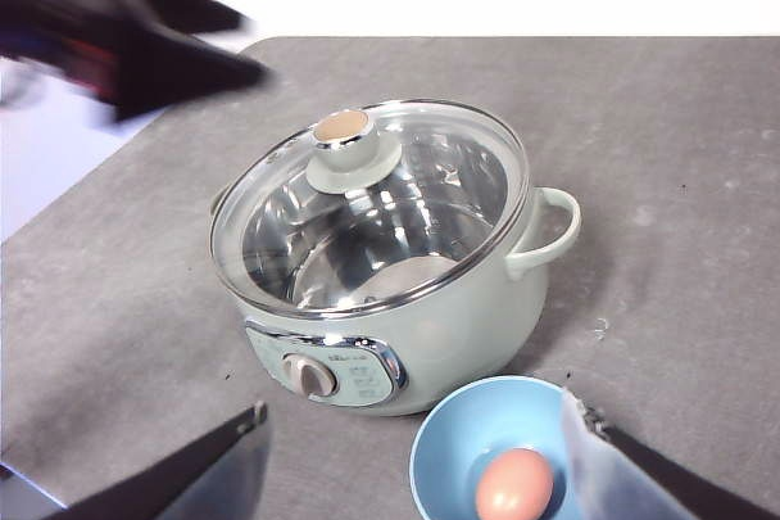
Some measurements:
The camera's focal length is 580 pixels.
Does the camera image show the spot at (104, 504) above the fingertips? No.
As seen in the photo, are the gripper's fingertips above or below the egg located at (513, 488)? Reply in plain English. The gripper's fingertips appear above the egg located at (513, 488) in the photo.
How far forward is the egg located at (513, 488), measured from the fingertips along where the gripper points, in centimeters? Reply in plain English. Along the gripper's pointing direction, the egg located at (513, 488) lies ahead of the fingertips by 17.4 centimeters.
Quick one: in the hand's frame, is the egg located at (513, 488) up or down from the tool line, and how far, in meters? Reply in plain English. The TCP, moving up or down in gripper coordinates to center on the egg located at (513, 488), needs to go 0.159 meters down.
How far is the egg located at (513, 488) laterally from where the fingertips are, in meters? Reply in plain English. Laterally, the egg located at (513, 488) lies away from the gripper tips by 0.057 meters right.
